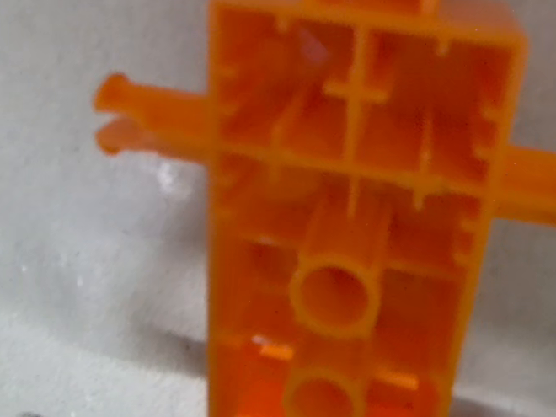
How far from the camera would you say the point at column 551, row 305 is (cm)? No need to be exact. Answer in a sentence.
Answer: Relative to the camera, the point at column 551, row 305 sits at a depth of 9 cm.
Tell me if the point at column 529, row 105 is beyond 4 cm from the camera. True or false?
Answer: true
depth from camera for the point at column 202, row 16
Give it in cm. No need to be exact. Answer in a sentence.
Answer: In this image, the depth of the point at column 202, row 16 is roughly 8 cm.
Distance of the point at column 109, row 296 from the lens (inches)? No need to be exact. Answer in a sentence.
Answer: The point at column 109, row 296 sits 4 in from the camera.
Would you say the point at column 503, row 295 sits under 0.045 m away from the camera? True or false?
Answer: false
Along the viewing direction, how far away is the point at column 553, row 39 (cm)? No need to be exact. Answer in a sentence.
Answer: The point at column 553, row 39 is at a depth of 7 cm.
